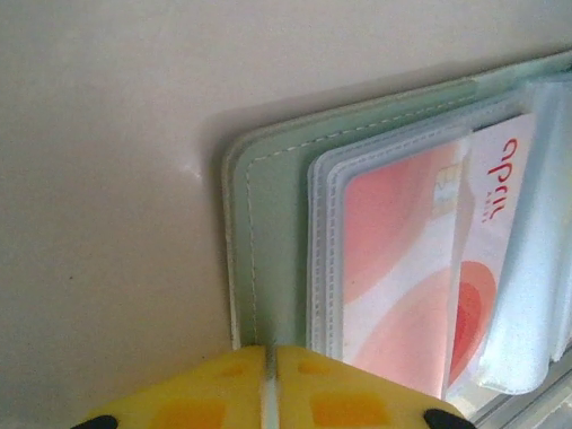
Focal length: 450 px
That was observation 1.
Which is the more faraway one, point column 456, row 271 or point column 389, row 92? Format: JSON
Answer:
{"result": "point column 456, row 271"}
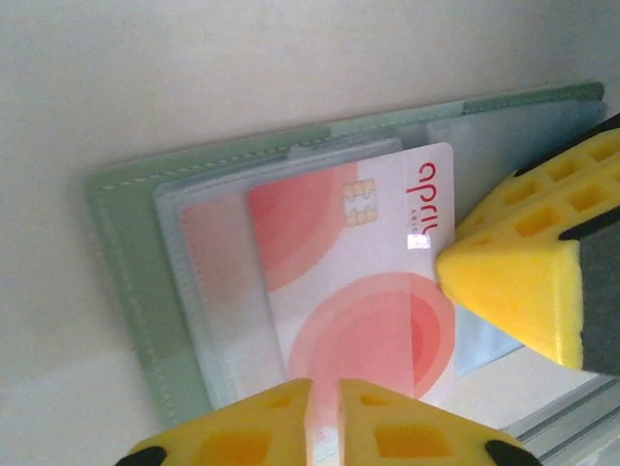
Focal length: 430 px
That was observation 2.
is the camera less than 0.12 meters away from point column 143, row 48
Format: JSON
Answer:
{"result": true}
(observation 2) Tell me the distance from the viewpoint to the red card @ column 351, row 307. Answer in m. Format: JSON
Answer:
{"result_m": 0.125}
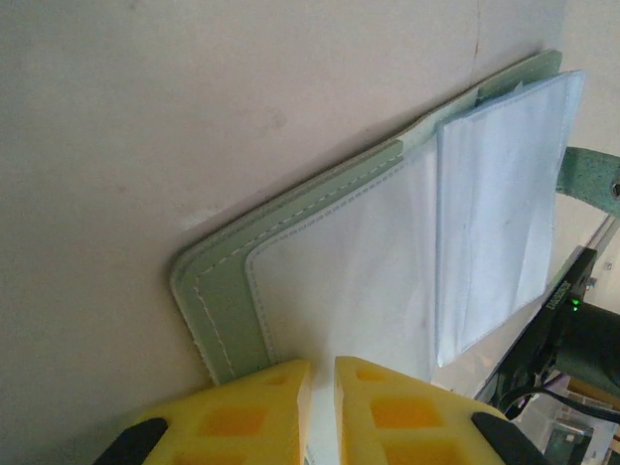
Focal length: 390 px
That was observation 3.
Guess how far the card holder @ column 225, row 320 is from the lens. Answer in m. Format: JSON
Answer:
{"result_m": 0.074}
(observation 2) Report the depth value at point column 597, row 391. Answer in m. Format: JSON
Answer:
{"result_m": 0.236}
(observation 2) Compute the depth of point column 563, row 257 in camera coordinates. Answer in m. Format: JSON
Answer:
{"result_m": 0.090}
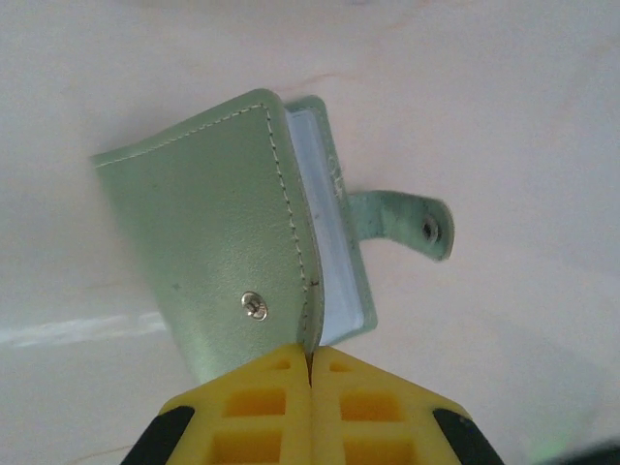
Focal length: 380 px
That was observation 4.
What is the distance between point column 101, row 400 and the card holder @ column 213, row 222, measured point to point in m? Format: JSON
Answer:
{"result_m": 0.082}
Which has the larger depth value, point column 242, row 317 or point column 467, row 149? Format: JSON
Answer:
{"result": "point column 467, row 149"}
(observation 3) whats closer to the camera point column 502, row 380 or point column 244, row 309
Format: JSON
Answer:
{"result": "point column 244, row 309"}
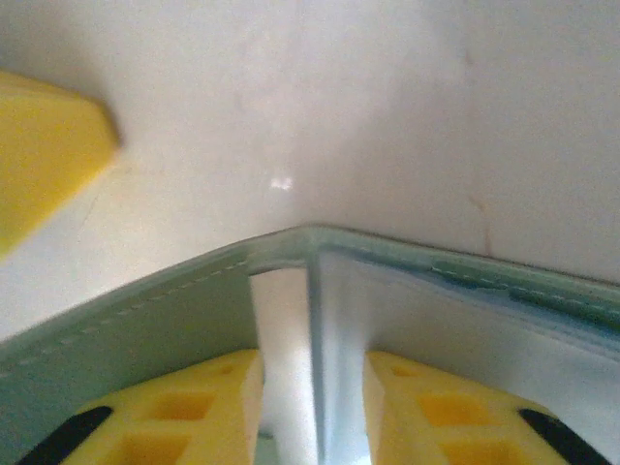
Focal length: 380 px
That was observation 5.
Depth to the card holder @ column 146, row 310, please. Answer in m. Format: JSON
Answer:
{"result_m": 0.073}
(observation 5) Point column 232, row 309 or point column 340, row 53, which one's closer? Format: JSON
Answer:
{"result": "point column 340, row 53"}
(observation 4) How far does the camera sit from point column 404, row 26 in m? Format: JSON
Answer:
{"result_m": 0.155}
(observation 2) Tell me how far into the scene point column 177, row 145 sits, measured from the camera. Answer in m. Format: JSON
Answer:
{"result_m": 0.096}
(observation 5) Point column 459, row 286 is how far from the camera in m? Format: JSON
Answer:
{"result_m": 0.077}
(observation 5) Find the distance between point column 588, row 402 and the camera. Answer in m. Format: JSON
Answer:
{"result_m": 0.077}
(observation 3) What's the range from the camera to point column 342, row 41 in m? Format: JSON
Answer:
{"result_m": 0.074}
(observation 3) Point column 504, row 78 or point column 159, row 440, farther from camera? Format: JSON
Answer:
{"result": "point column 504, row 78"}
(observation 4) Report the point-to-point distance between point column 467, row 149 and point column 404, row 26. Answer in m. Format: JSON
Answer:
{"result_m": 0.063}
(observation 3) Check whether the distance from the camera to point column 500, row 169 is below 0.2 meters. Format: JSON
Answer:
{"result": true}
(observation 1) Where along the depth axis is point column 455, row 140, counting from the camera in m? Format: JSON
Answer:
{"result_m": 0.087}
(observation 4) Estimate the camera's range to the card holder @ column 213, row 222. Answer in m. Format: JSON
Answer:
{"result_m": 0.121}
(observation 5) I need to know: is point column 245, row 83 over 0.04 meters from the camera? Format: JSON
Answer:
{"result": true}
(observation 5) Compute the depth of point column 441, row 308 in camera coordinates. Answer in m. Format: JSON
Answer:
{"result_m": 0.080}
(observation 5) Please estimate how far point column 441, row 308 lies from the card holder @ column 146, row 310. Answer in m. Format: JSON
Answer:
{"result_m": 0.060}
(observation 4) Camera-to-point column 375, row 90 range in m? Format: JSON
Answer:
{"result_m": 0.156}
